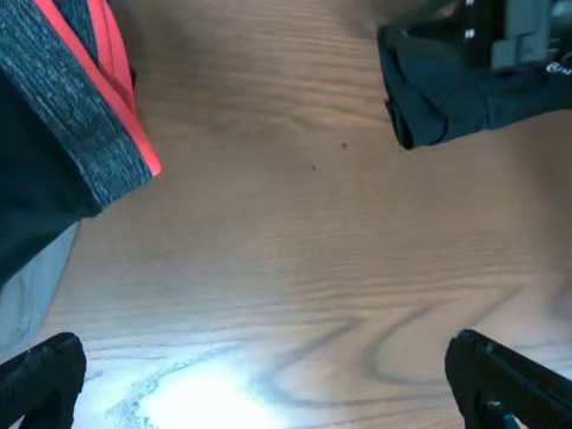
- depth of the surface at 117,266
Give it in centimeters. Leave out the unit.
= 29.6
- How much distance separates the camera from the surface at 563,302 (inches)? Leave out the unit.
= 17.6
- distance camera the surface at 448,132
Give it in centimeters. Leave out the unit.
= 39.6
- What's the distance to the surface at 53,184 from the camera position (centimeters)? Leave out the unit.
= 18.8
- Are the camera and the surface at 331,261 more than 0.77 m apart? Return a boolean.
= False
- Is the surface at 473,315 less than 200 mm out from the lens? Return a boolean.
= False
